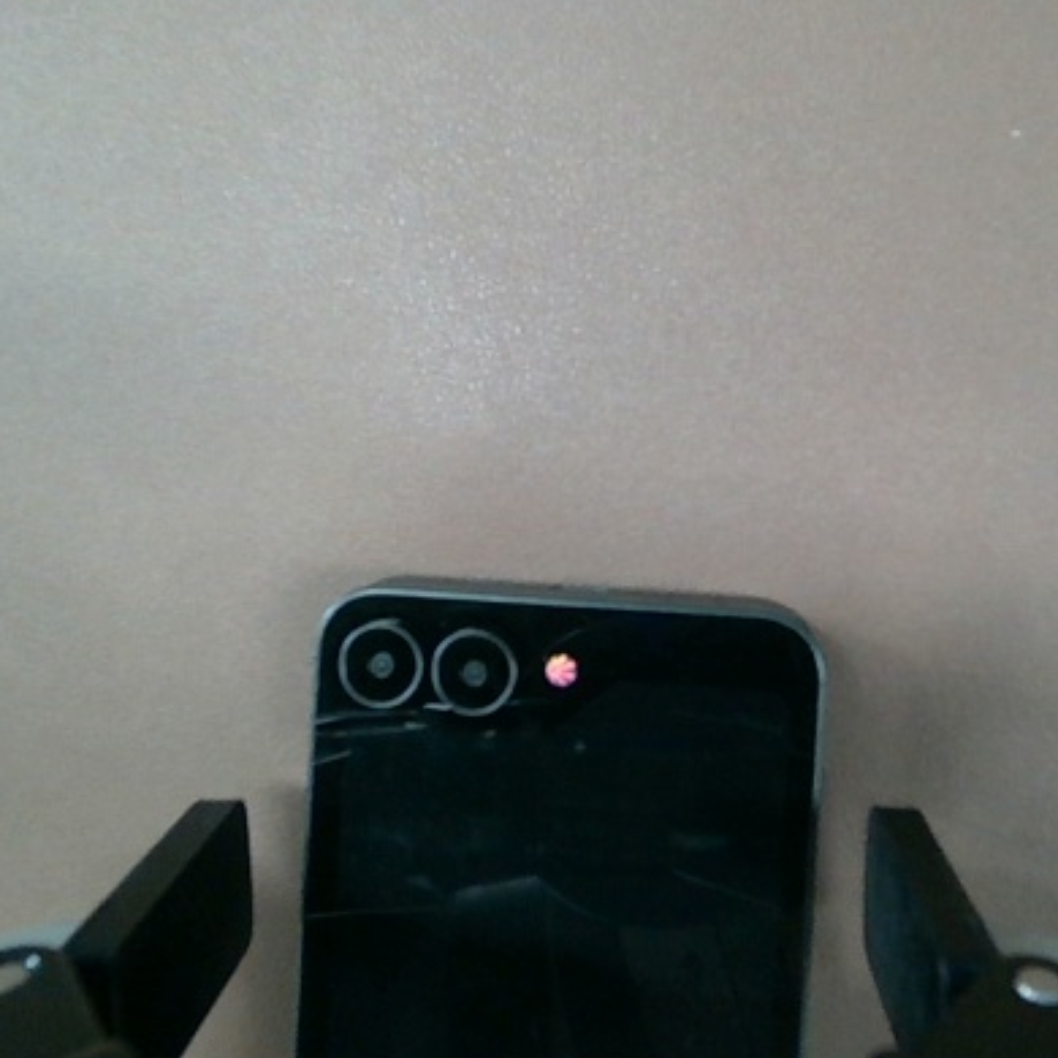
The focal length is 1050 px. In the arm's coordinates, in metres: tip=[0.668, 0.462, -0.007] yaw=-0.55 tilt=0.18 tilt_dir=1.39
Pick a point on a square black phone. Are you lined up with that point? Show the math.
Square black phone: pixel (560, 853)
Where the gripper would land: (566, 831)
Error right in the picture ~ 0.001 m
Error up in the picture ~ 0.001 m
Picture right, in the arm's axes = (cos(yaw), sin(yaw)) = (cos(-0.55), sin(-0.55)) = (0.853, -0.523)
Picture up, in the arm's axes = (-sin(yaw), cos(yaw)) = (0.523, 0.853)
Move = error right * picture right + error up * picture up = 0.001 * (0.853, -0.523) + 0.001 * (0.523, 0.853) = (0.001, 0.000) m
Target = tip + move = (0.668, 0.462) + (0.001, 0.000) = (0.669, 0.462) m
Distance to move = sqrt(0.001**2 + 0.000**2) = 0.001 m
Lined up (within 0.02 m)? 0.001 < 0.02, so yes
